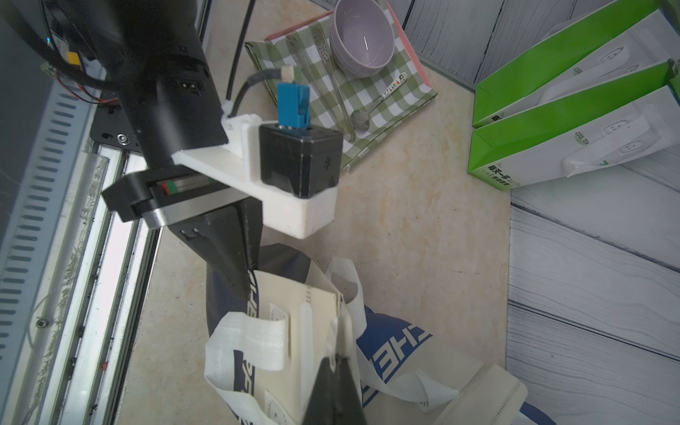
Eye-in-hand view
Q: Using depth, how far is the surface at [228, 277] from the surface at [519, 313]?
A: About 61.9 cm, straight-line.
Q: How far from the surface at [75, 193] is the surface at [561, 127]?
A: The distance is about 68.6 cm.
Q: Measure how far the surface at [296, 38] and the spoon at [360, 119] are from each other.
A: 15.5 cm
